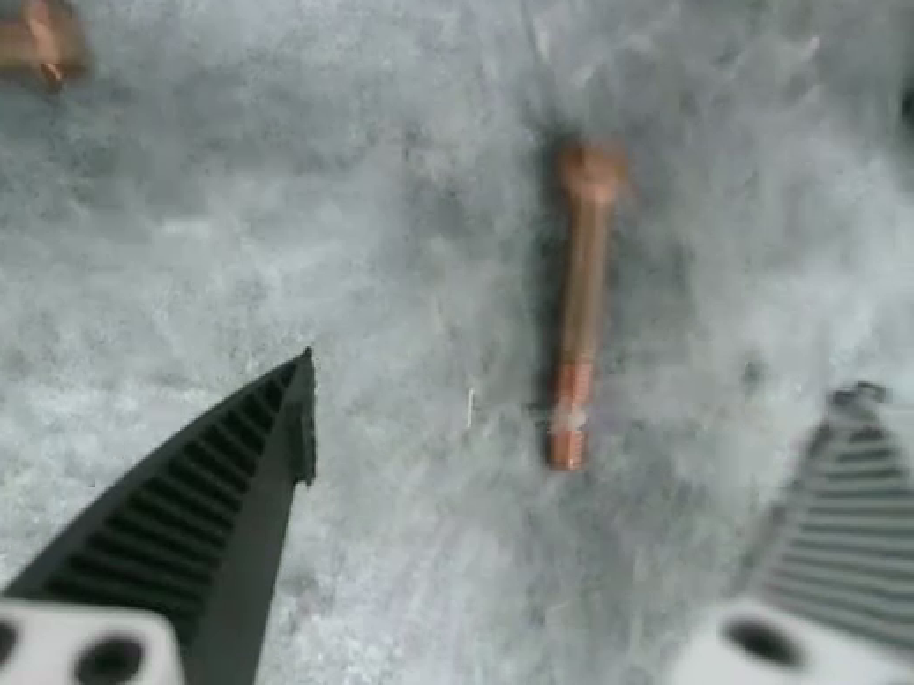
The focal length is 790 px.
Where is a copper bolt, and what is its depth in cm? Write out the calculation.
Location: (577, 301)
Edge pixels: (579, 467), (592, 146)
Size in pixels = sqrt((592 - 579)^2 + (467 - 146)^2) = 321 px
Actual size ≈ 7.5 cm
Distance from the camera = focal length * actual size / size in pixels = 790 * 7.5 / 321 = 18.5 cm
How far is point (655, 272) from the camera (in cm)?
19.6
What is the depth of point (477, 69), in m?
0.185
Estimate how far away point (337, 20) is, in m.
0.179
